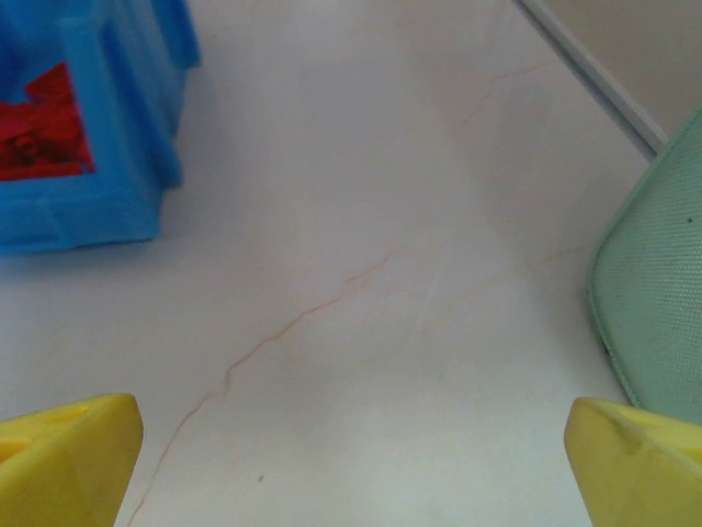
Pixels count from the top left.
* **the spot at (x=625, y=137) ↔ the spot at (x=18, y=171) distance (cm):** 37.4
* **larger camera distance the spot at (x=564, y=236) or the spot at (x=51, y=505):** spot at (x=564, y=236)
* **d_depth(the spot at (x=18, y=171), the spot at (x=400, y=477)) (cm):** 6.2
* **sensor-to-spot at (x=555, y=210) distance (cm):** 25.2
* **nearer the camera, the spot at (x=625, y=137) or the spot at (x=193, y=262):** spot at (x=193, y=262)
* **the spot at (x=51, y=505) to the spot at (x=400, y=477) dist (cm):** 13.2
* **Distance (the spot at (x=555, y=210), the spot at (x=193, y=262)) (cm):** 20.9
